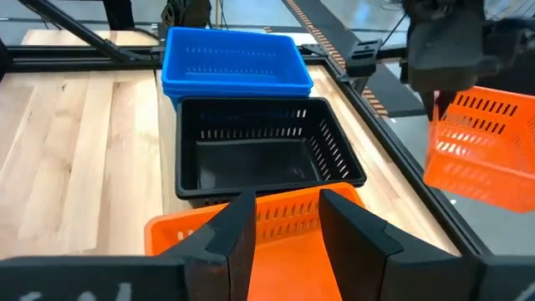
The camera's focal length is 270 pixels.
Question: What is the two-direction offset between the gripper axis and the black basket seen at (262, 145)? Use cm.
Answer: 1.4 cm left, 4.8 cm down

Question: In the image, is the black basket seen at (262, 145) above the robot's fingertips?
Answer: Yes

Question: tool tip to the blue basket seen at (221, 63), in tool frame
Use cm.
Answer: 7.0 cm left, 4.0 cm up, 29.1 cm forward

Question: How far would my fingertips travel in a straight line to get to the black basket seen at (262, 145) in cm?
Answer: Around 21.2 cm

